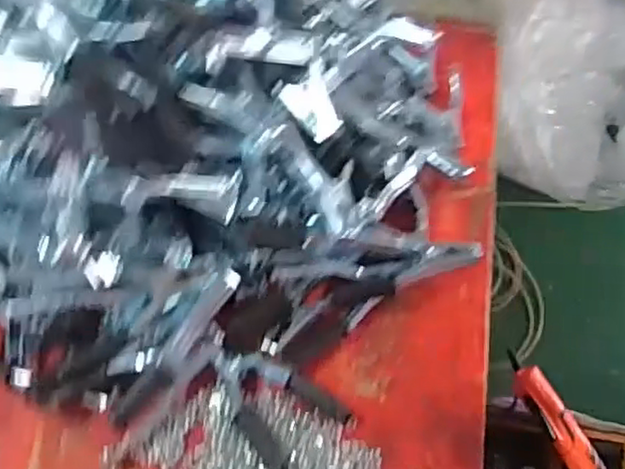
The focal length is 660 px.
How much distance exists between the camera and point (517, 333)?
1.560 m

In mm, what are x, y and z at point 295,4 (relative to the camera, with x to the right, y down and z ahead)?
(-13, -224, 695)

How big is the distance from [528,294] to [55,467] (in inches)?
49.76

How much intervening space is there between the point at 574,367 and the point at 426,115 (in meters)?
1.067

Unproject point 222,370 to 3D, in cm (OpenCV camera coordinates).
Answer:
(-7.5, 12.0, 57.5)

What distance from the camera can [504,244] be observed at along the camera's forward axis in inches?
65.28

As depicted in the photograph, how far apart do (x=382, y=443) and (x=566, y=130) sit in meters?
1.478

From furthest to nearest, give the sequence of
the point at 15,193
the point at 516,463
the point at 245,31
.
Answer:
the point at 516,463, the point at 245,31, the point at 15,193

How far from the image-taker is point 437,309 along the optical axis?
24.65 inches

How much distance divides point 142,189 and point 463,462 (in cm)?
34.8

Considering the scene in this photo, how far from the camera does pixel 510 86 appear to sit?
5.306 ft

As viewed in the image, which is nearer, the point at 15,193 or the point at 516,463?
the point at 15,193

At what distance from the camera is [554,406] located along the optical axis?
78.7cm

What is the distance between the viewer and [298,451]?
21.10 inches

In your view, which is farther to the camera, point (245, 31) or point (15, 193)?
point (245, 31)

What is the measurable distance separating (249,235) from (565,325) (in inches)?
48.42

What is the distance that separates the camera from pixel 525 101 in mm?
1621

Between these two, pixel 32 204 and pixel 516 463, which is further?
pixel 516 463

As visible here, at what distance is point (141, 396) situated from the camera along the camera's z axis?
533 millimetres

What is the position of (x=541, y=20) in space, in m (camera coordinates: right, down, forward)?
(0.533, -0.484, 1.537)

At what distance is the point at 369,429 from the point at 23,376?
29.3cm

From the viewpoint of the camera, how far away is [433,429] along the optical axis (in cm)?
56.3

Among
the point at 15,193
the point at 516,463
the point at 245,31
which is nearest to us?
the point at 15,193
